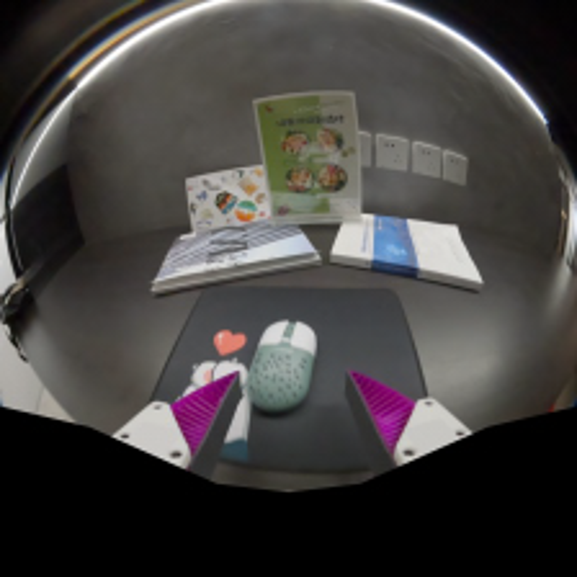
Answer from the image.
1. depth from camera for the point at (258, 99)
The point at (258, 99) sits about 34.3 cm away.
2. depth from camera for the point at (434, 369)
The point at (434, 369) sits about 20.6 cm away.
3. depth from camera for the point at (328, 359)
The point at (328, 359) sits about 23.4 cm away.
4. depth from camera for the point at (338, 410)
The point at (338, 410) sits about 18.5 cm away.
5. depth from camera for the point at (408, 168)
The point at (408, 168) sits about 45.9 cm away.
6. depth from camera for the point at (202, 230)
The point at (202, 230) sits about 53.5 cm away.
